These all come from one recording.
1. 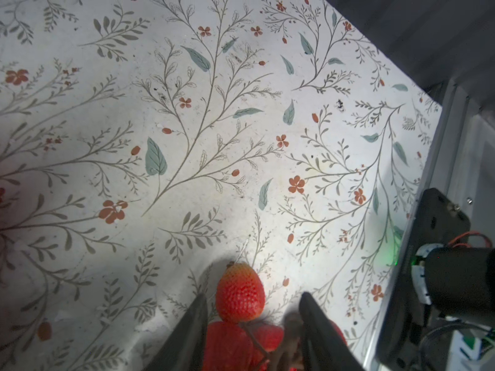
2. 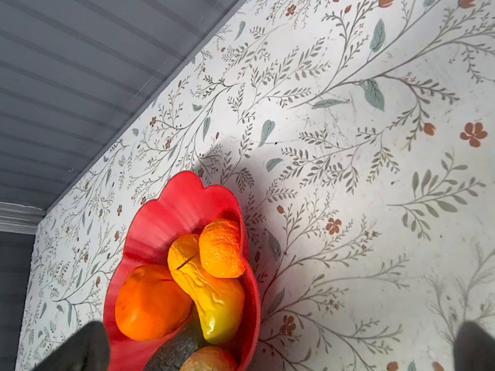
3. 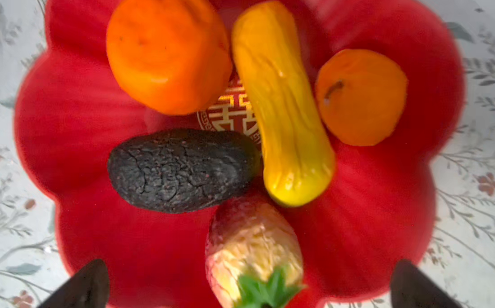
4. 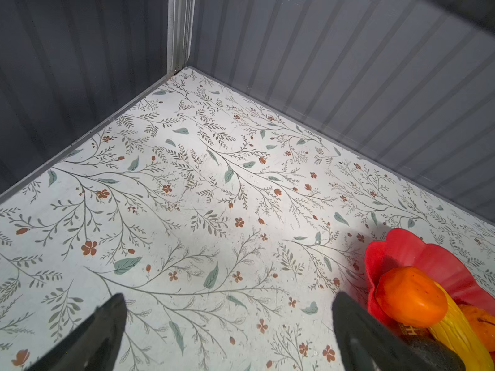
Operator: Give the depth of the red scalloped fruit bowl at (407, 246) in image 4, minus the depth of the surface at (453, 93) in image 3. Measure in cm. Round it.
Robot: 22 cm
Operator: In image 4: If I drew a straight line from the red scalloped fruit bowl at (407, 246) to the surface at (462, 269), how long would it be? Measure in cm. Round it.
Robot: ~9 cm
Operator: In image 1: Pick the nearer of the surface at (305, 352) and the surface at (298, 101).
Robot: the surface at (305, 352)
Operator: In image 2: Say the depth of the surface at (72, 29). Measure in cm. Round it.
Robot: ~53 cm
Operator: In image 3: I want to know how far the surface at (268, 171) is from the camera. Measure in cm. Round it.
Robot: ~18 cm
